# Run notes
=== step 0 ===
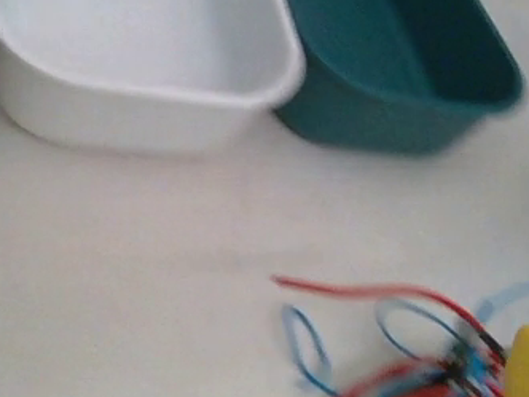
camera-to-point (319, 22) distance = 46.6 centimeters
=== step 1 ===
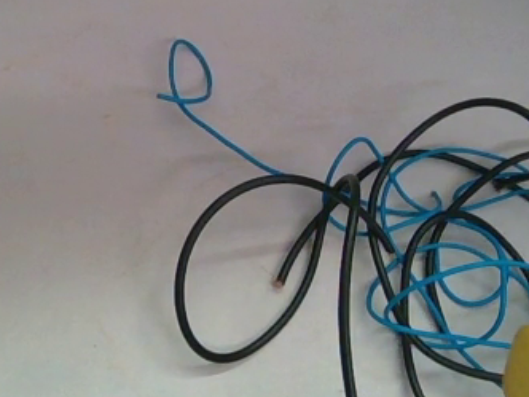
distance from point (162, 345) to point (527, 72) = 21.3 centimeters
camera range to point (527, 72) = 30.8 centimeters
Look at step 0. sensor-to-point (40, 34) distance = 34.2 centimeters
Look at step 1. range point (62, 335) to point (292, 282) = 8.4 centimeters
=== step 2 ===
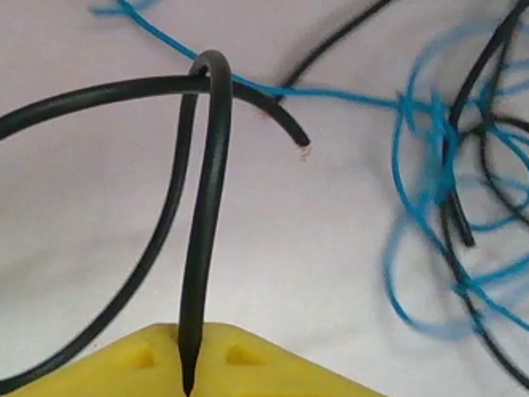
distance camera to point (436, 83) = 20.4 centimeters
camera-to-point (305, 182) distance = 18.3 centimeters
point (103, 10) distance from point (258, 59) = 4.6 centimeters
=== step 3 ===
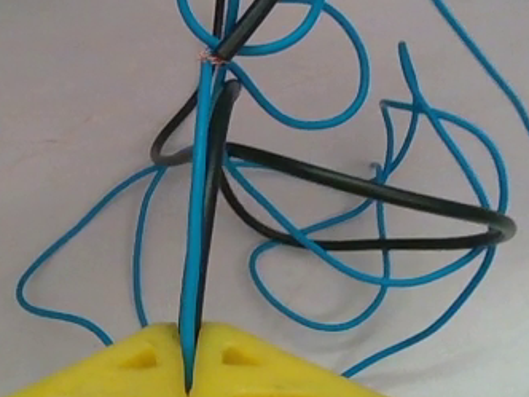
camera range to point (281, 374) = 7.9 centimeters
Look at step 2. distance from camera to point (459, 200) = 20.7 centimeters
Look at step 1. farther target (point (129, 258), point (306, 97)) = Point (306, 97)
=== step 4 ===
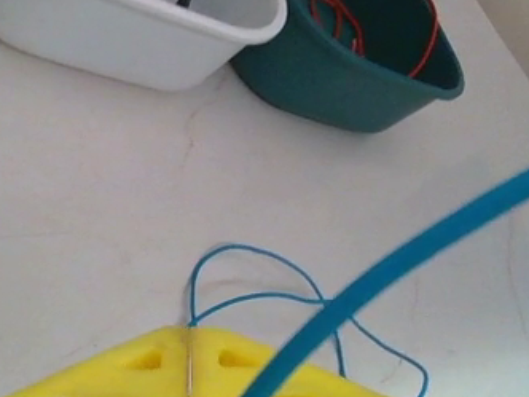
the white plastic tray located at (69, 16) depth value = 24.7 centimeters
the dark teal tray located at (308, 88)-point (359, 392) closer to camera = Point (359, 392)
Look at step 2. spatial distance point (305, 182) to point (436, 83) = 5.7 centimeters
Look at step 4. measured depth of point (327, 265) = 34.2 centimeters
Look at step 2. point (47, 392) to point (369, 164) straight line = 13.7 centimeters
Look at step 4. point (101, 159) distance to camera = 27.2 centimeters
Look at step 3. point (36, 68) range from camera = 20.5 centimeters
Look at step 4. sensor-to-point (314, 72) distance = 34.7 centimeters
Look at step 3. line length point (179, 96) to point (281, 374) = 14.3 centimeters
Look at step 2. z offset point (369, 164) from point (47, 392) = 12.1 centimeters
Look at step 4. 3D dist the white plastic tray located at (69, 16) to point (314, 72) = 14.8 centimeters
